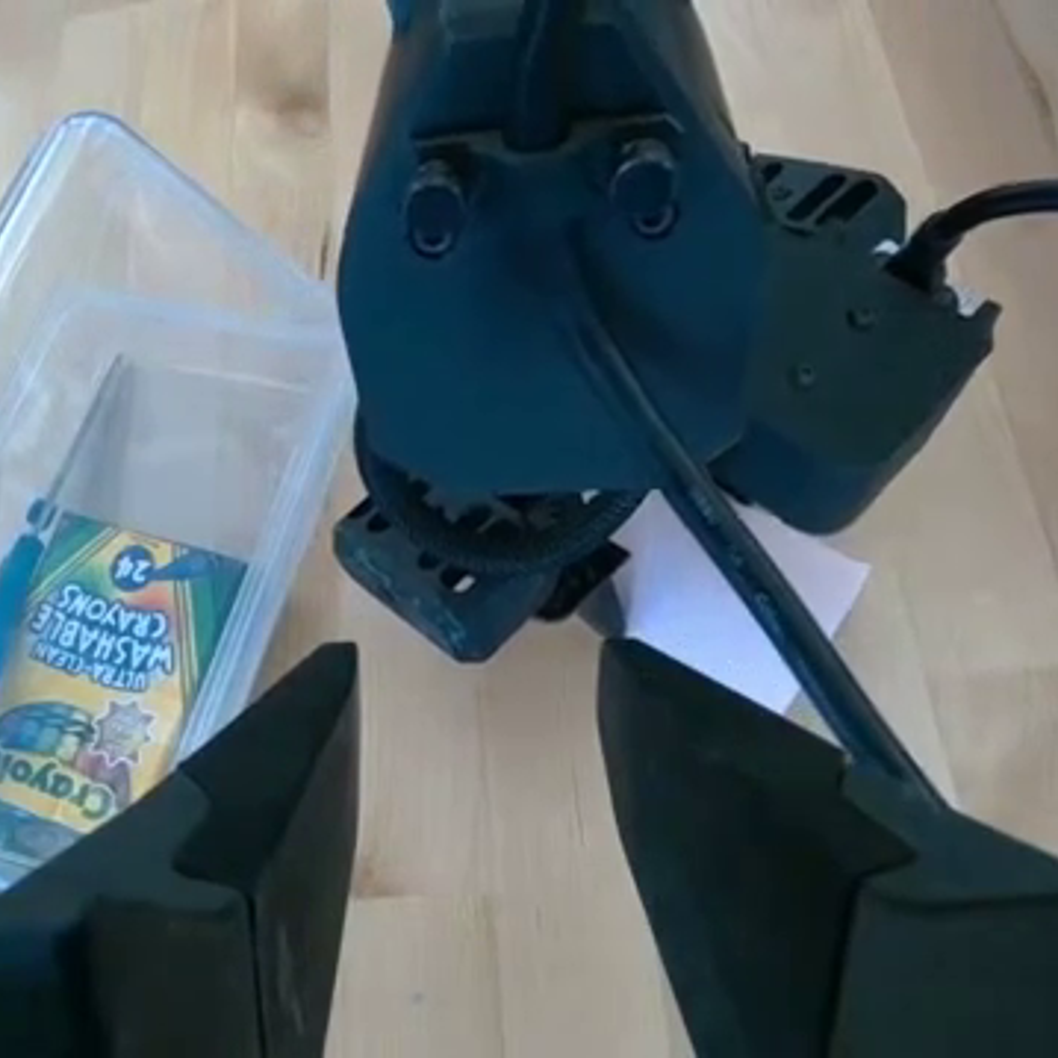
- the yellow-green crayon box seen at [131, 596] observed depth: 32 centimetres
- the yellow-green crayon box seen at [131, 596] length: 11 centimetres
